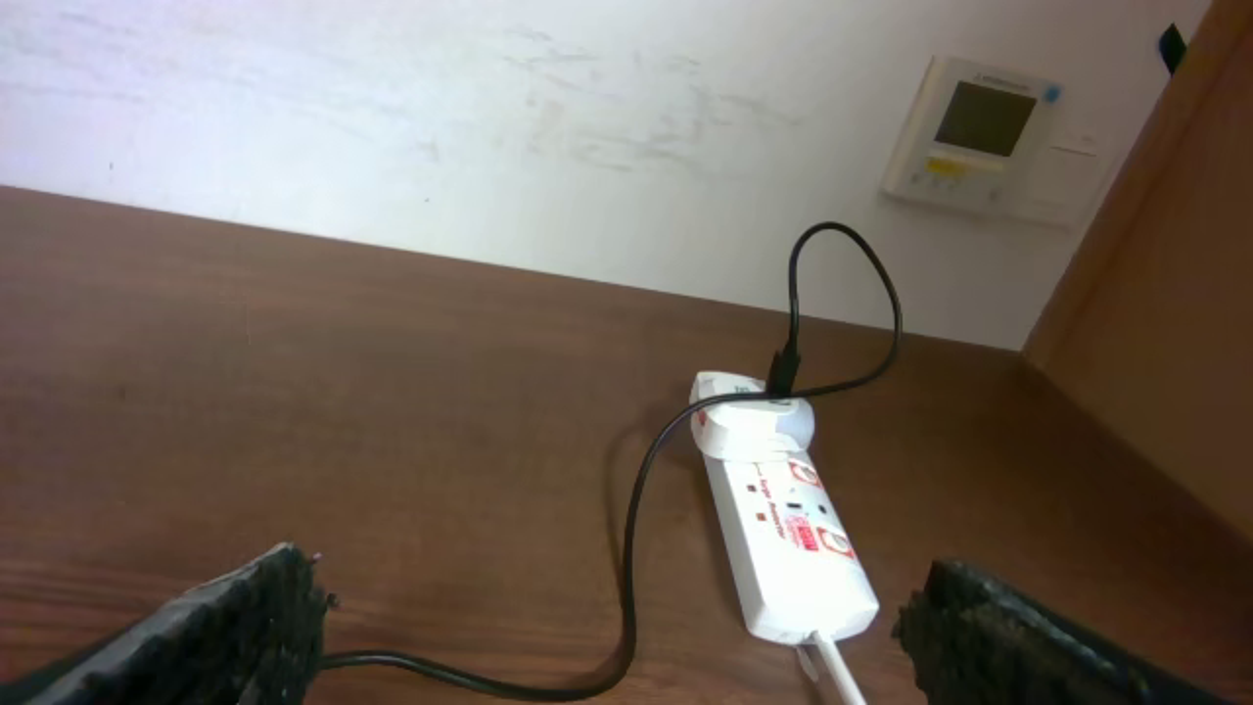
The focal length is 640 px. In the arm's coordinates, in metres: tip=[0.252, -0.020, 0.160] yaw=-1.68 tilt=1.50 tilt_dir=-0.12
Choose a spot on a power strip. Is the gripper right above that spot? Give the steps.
Power strip: at (803, 586)
Spot straight below the gripper: below the image
Error right in the image ≈ 0.117 m
Error up in the image ≈ 0.146 m
Image right, in the arm's axes = (cos(yaw), sin(yaw)) = (cos(-1.68), sin(-1.68)) = (-0.109, -0.994)
Image up, in the arm's axes = (-sin(yaw), cos(yaw)) = (0.994, -0.109)
Move = error right × image right + error up × image up = 0.117 × (-0.109, -0.994) + 0.146 × (0.994, -0.109) = (0.132, -0.132) m
Target = tip + move = (0.252, -0.020) + (0.132, -0.132) = (0.384, -0.152) m
Distance to move = √(0.132² + (-0.132)²) = 0.187 m
Lined up (within 0.02 m)? 0.187 ≥ 0.02, so no
